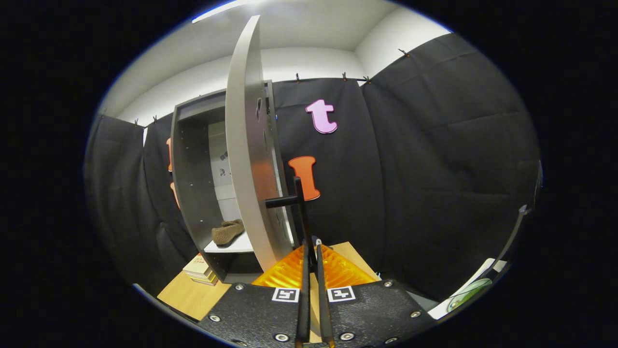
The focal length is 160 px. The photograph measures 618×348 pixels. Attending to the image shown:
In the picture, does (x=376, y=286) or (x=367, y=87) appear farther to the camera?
(x=367, y=87)

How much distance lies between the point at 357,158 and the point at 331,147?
171 mm

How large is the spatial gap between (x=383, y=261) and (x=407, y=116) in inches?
47.12

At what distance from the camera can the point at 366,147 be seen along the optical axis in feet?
2.934

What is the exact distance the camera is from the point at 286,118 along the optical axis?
83.3 cm

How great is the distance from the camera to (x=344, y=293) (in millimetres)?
61

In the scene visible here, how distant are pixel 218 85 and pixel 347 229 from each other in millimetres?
1403

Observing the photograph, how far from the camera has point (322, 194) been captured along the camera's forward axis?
897 millimetres

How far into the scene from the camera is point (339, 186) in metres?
0.901

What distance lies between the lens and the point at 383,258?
3.298 feet

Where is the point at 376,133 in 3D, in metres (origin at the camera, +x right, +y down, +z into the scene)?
(0.406, -0.340, 0.907)

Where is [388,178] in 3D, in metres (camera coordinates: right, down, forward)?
(0.473, -0.013, 0.912)

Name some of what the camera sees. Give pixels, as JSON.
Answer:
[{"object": "shoe cabinet", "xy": [193, 183]}, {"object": "wooden floor", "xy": [193, 295]}, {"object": "brown shoe", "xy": [228, 232]}, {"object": "cabinet door", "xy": [248, 159]}, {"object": "dark door handle", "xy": [295, 201]}]

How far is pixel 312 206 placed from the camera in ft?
2.940

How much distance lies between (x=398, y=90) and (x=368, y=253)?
126.1 cm

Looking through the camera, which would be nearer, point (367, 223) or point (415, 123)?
point (415, 123)

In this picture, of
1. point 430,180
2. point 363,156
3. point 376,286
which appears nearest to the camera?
point 376,286

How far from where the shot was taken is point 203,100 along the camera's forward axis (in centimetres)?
24.3
